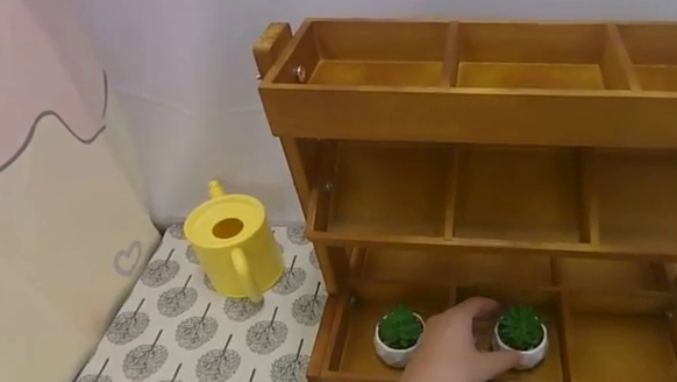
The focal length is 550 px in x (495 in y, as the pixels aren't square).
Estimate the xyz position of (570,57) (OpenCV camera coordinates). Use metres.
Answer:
(0.200, -0.128, 0.452)

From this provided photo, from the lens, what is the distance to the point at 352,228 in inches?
21.65

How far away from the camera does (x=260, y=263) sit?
0.701 meters

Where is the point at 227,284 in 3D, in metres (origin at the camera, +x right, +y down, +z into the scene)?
(-0.130, 0.123, 0.707)

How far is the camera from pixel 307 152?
1.717ft

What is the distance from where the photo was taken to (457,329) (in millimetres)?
519

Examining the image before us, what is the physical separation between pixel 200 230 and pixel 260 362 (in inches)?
7.18

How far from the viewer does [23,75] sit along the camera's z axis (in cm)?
59.4

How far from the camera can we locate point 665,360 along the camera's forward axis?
56.6 cm

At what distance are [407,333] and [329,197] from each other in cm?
18.4

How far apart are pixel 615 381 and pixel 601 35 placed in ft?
1.248

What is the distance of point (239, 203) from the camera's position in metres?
0.707

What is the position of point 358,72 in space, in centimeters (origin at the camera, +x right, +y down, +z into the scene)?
(1.8, -11.7, 49.1)

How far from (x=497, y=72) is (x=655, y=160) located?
18.7 cm

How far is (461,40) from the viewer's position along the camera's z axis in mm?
466

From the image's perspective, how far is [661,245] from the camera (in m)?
0.463
